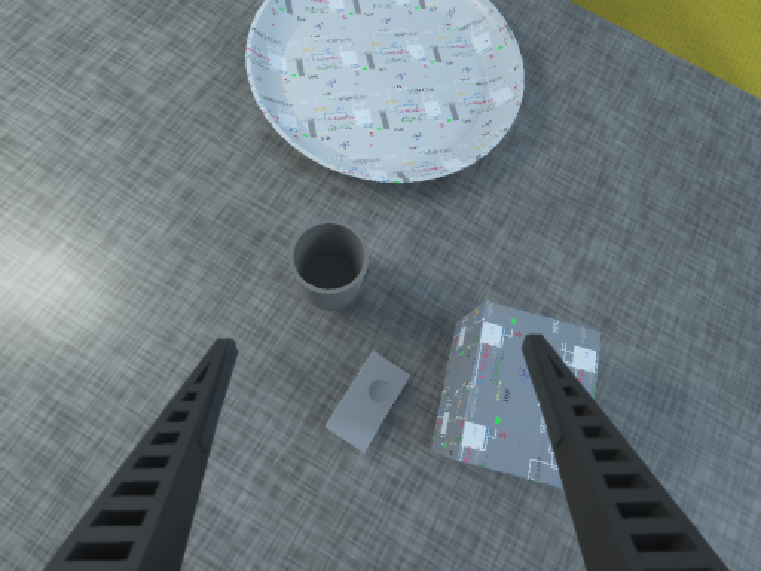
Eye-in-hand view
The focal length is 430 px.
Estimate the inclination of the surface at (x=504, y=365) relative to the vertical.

Approximately 90 degrees.

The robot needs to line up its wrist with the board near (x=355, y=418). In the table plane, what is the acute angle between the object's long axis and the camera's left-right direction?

Approximately 58 degrees.

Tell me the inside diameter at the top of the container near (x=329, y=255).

Approximately 0.051 m.

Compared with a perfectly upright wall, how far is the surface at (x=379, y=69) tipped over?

Approximately 90 degrees.

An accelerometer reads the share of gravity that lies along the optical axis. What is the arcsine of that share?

Approximately 73 degrees.

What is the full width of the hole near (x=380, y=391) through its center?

Approximately 0.018 m.

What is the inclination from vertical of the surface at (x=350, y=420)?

Approximately 90 degrees.

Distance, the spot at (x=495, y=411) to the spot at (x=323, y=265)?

Approximately 0.182 m.

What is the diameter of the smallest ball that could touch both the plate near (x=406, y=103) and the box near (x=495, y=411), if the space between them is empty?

Approximately 0.125 m.

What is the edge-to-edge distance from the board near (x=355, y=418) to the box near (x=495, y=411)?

Approximately 0.029 m.

